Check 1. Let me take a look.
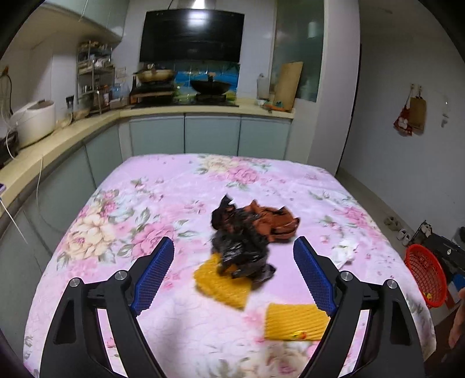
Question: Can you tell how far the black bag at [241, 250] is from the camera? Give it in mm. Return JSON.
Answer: {"answer_mm": 196}

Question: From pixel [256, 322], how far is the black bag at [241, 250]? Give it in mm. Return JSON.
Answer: {"answer_mm": 89}

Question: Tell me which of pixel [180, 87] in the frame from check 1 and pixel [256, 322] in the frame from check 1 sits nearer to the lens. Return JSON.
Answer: {"answer": "pixel [256, 322] in the frame from check 1"}

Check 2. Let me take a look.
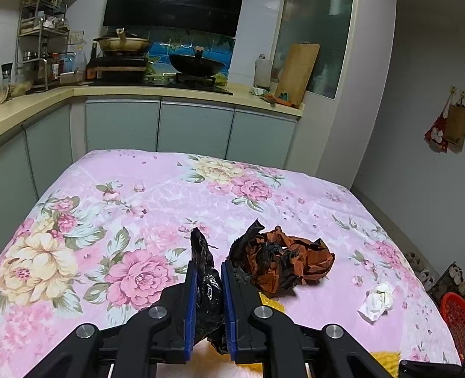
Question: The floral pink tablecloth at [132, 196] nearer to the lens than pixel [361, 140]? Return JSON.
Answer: {"answer": true}

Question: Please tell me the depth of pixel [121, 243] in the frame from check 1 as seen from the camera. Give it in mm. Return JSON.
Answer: {"answer_mm": 233}

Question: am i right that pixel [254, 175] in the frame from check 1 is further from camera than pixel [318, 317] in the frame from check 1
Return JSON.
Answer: {"answer": true}

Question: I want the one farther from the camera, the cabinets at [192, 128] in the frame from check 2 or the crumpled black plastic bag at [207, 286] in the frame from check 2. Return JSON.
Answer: {"answer": "cabinets"}

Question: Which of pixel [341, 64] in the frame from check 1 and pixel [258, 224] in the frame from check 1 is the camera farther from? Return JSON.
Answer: {"answer": "pixel [341, 64] in the frame from check 1"}

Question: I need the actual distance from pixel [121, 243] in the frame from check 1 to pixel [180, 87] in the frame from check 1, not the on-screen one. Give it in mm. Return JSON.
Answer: {"answer_mm": 1535}

